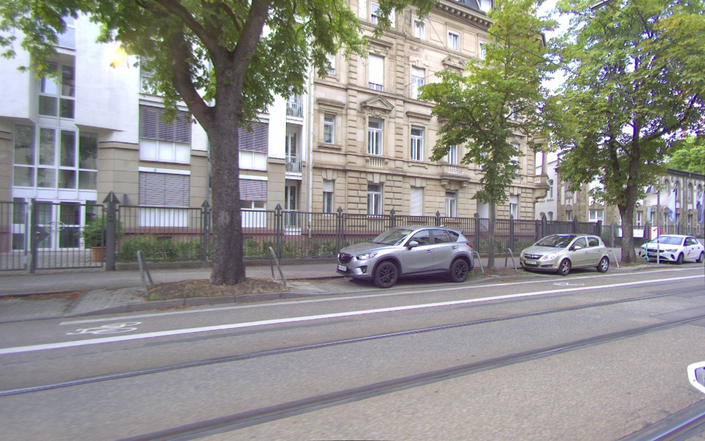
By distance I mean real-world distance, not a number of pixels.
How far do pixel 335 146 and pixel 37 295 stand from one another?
15568mm

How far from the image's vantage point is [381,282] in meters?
9.78

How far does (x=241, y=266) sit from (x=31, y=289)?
466cm

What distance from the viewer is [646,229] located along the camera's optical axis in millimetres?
28255

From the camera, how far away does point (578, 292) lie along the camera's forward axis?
343 inches

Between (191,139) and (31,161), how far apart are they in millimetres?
6645

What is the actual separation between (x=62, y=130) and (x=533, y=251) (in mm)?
20683

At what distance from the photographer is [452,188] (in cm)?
2560

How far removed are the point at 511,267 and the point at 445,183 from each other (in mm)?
12129

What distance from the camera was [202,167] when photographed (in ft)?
58.1

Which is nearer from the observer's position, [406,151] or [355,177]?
[355,177]

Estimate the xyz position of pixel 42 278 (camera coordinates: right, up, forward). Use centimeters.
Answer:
(-817, -139, 943)

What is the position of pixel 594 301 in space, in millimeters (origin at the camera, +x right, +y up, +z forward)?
(4981, -1572, 7517)

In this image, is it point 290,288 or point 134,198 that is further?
point 134,198

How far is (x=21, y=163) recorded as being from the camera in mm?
15027

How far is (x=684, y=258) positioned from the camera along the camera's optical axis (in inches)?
786

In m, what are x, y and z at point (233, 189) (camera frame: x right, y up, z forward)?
(-2.88, 0.77, 8.53)

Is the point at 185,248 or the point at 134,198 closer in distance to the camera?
the point at 185,248

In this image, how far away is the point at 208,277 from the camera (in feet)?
31.0

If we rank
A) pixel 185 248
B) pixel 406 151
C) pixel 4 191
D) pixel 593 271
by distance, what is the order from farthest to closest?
pixel 406 151 → pixel 4 191 → pixel 593 271 → pixel 185 248

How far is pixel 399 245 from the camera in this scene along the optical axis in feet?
32.9

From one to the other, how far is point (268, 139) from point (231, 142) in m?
11.2

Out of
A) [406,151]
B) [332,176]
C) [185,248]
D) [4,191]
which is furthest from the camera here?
[406,151]
